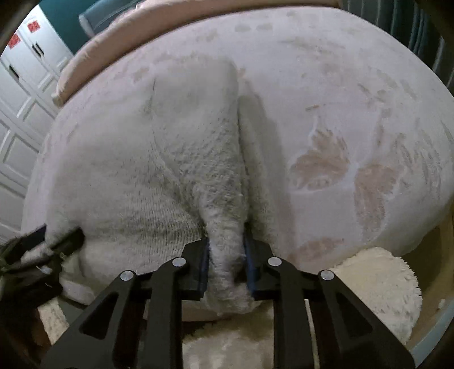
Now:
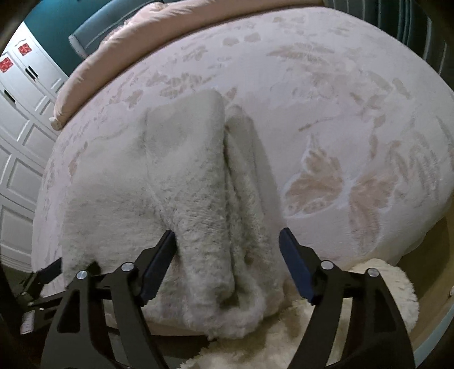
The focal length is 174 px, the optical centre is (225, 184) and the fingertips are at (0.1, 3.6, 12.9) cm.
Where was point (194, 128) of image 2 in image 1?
[208, 96]
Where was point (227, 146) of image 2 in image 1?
[239, 116]
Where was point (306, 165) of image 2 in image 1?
[312, 142]
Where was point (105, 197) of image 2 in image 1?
[101, 161]
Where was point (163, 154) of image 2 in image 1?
[172, 121]
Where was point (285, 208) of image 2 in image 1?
[289, 182]
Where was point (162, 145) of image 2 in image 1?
[171, 112]
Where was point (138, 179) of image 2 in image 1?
[143, 145]
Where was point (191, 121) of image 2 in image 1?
[204, 89]
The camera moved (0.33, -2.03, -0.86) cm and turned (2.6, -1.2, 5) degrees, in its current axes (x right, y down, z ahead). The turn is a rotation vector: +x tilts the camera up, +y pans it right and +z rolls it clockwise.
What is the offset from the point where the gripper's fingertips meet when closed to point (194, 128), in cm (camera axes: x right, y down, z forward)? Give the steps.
Same point in image 1: (208, 96)
Lens distortion: too large to triangulate
Estimated depth ≈ 13.9 cm
Right of the camera ≈ -2.6 cm
Down from the camera ≈ -4.7 cm
Offset = (right, down, depth) - fingertips = (-2.6, -4.7, 13.9) - (0.1, 3.6, 12.9) = (-2.7, -8.3, 1.0) cm
Between the fingers? no
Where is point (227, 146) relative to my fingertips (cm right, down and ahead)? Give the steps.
Same point in image 1: (239, 116)
Lens distortion: too large to triangulate
Estimated depth ≈ 14.9 cm
Right of the camera = (x - centre x) * depth / focal length = (227 - 225) * 14.9 / 174 = 0.2 cm
Down from the camera = (y - centre y) * depth / focal length = (146 - 184) * 14.9 / 174 = -3.3 cm
Offset = (right, down, depth) - fingertips = (0.2, -3.3, 14.9) - (0.1, 3.6, 12.9) = (0.1, -6.9, 2.0) cm
Between the fingers? no
